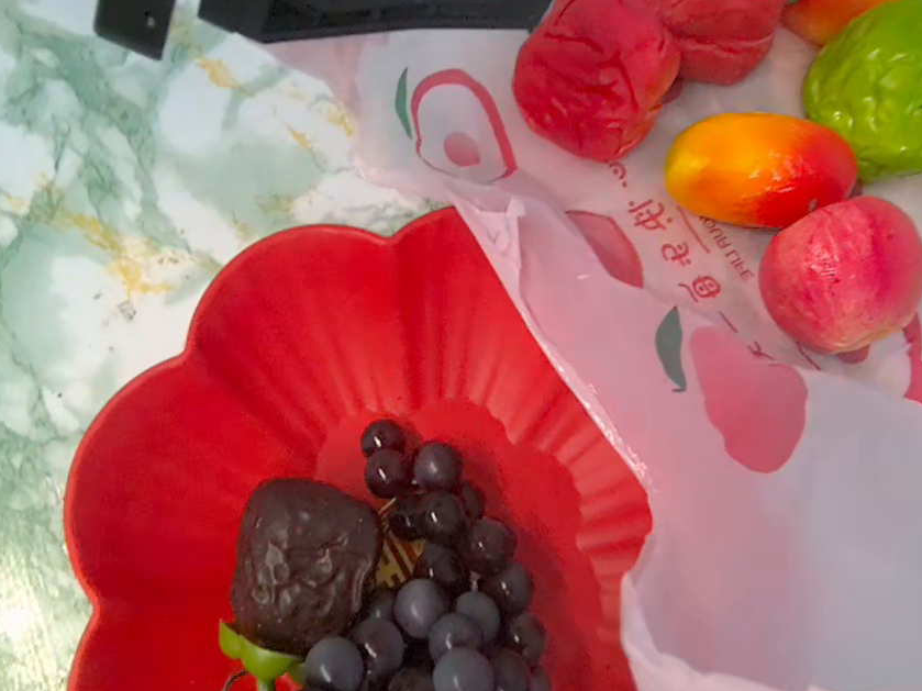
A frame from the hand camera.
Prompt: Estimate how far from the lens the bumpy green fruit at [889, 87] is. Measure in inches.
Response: about 12.4 in

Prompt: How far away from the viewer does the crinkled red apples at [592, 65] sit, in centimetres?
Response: about 31.0 cm

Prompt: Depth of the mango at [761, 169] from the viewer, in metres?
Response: about 0.315 m

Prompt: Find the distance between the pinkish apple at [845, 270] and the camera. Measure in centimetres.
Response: about 28.6 cm

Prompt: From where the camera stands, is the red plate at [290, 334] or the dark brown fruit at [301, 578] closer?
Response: the dark brown fruit

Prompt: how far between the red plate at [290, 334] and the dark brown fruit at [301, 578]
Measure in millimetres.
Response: about 99 mm

